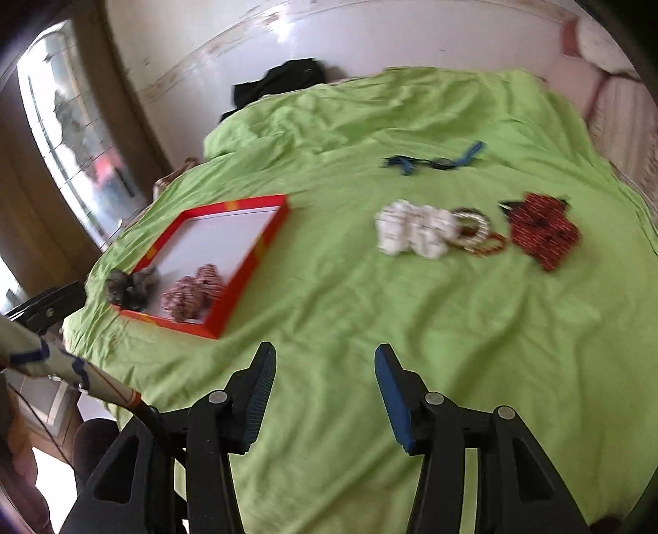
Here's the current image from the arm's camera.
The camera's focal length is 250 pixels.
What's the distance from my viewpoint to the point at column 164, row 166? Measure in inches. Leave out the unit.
41.6
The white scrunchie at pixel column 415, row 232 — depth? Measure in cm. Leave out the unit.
26.4
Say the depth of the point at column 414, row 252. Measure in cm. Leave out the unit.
27.5
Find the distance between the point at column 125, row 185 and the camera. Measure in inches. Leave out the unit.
34.4
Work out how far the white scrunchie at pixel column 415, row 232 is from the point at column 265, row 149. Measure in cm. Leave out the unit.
50.7
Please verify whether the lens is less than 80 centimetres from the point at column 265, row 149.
yes
